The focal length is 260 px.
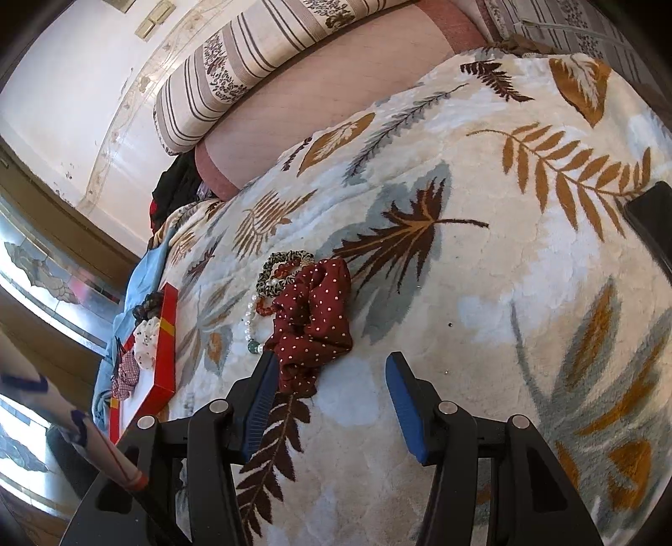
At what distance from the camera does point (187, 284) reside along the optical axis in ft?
1.410

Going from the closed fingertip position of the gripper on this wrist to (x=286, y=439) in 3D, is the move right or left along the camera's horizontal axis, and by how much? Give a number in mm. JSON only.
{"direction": "left", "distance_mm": 32}

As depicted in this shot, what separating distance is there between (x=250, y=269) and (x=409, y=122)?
0.275 meters

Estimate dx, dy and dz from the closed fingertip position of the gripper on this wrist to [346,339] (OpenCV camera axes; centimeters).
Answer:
(0.8, -0.6, 2.8)

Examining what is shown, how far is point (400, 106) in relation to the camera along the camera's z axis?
31.2 centimetres

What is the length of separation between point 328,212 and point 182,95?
0.564 metres

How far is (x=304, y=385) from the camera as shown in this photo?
158mm

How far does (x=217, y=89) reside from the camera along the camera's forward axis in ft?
1.262

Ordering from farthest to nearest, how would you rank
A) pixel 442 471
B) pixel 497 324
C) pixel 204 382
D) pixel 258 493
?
1. pixel 204 382
2. pixel 258 493
3. pixel 497 324
4. pixel 442 471

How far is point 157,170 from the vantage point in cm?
81.9

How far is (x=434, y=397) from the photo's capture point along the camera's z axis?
0.082m

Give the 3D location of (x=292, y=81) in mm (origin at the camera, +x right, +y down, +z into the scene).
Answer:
(-84, -438, 407)

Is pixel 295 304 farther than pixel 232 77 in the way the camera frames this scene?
No

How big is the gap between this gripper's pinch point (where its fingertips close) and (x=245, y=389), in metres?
0.054

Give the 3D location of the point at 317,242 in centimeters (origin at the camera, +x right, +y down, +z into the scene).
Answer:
(-1.4, -4.6, 24.5)

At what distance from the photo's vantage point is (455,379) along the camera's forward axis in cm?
11.3

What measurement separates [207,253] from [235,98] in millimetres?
355

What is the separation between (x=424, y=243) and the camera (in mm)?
171

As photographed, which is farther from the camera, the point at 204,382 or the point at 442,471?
the point at 204,382

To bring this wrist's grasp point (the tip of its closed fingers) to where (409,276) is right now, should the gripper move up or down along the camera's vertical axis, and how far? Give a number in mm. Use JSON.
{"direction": "up", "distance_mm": 45}

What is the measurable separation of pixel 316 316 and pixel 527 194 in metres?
0.166

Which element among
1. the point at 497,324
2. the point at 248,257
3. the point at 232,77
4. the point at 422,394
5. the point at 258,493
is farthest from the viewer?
the point at 232,77

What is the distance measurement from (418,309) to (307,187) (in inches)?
9.57

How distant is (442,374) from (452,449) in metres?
0.067

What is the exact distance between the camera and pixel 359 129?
339mm

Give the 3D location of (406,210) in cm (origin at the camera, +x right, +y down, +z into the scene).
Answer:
(6.1, -6.5, 19.9)

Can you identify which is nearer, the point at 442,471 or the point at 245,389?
the point at 442,471
